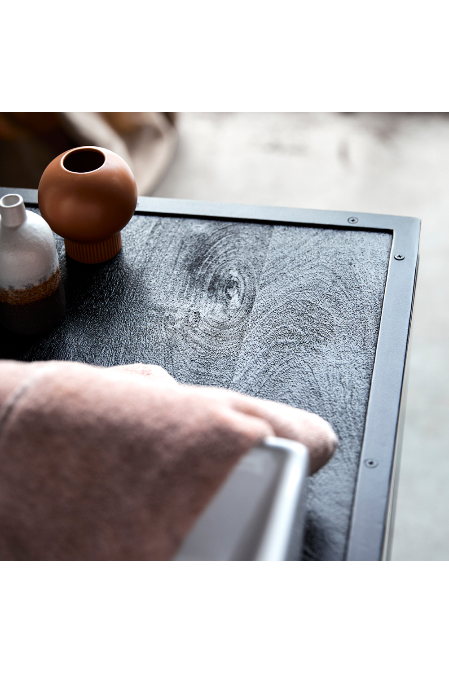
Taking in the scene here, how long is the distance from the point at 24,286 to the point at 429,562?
446mm

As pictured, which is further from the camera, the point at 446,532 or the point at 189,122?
the point at 189,122

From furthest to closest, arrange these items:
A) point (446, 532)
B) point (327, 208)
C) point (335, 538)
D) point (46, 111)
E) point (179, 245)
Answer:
point (327, 208) → point (46, 111) → point (446, 532) → point (179, 245) → point (335, 538)

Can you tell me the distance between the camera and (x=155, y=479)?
14.8 inches

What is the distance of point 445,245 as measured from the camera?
1562 millimetres

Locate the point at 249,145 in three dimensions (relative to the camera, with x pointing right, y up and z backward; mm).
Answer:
(73, 551, -1824)

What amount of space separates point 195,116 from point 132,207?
127 cm

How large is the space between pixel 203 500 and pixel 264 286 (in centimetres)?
39

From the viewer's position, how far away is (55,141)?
4.64ft

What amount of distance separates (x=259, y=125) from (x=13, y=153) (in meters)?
0.82

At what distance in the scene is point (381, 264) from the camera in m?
0.75

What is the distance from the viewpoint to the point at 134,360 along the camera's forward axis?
646 mm

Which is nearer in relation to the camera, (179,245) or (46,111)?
(179,245)

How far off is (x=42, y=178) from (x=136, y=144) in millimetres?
922

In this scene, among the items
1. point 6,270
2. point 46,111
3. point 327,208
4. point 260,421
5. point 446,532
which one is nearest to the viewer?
point 260,421

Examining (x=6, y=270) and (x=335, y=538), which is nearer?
(x=335, y=538)

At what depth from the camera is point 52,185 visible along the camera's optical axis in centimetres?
69

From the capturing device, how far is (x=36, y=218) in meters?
0.63

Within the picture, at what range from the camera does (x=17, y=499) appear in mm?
389

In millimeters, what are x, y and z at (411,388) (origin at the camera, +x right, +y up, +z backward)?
(386, -107, -1307)

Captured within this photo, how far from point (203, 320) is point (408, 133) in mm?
1429

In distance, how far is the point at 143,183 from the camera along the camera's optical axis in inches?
60.9

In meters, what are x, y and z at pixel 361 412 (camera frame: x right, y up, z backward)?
(0.13, -0.07, -0.59)
